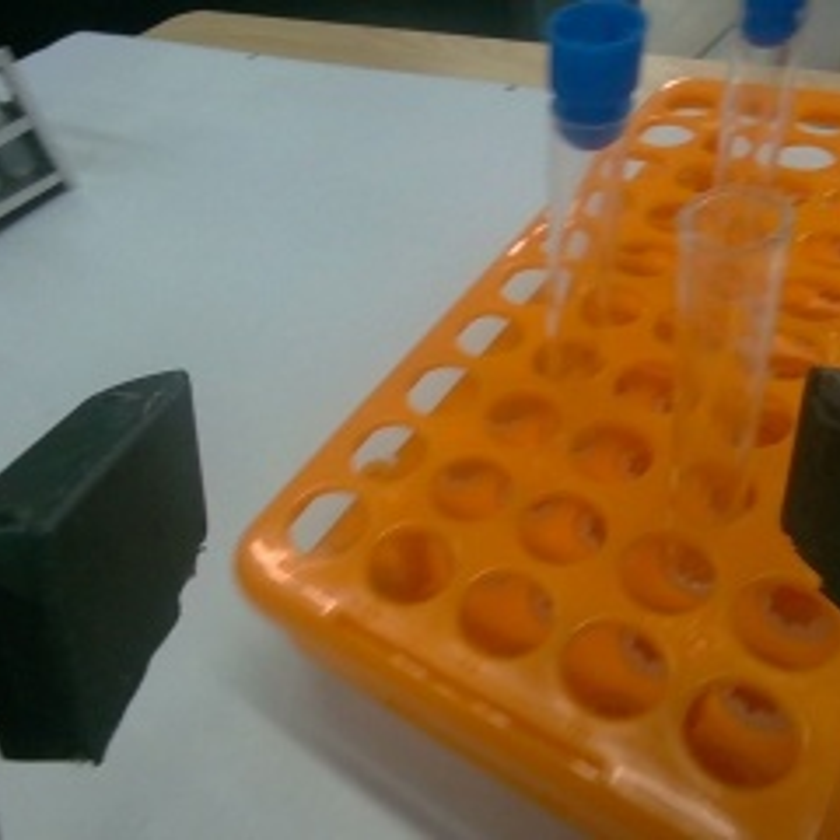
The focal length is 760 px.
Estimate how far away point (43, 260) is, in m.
0.359
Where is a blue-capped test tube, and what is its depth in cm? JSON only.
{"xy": [764, 47], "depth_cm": 15.8}
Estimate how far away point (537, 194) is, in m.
0.332
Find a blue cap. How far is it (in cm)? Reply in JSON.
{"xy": [593, 106], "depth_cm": 12.5}
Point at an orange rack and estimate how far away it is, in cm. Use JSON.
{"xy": [628, 656], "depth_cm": 13.7}
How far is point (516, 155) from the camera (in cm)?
35.9
